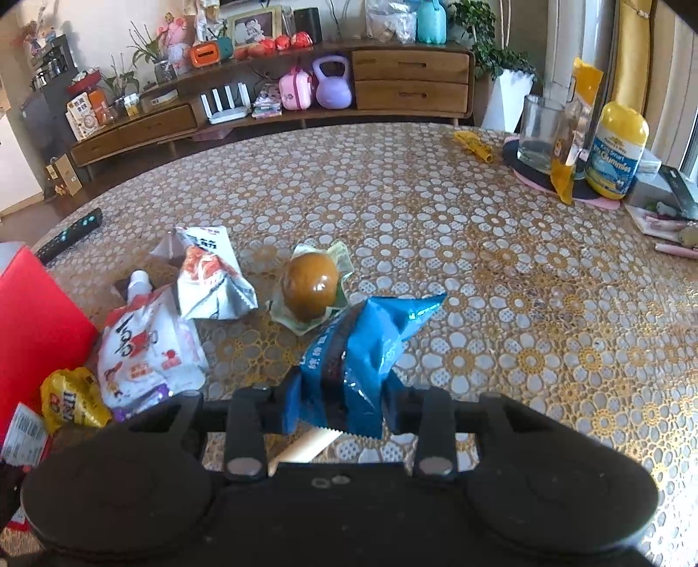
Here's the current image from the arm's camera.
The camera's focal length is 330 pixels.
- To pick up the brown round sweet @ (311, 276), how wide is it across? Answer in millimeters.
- Approximately 36 millimeters.
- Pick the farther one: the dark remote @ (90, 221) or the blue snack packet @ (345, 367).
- The dark remote is the farther one.
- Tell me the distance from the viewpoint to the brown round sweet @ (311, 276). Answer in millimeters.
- Around 199 millimeters.
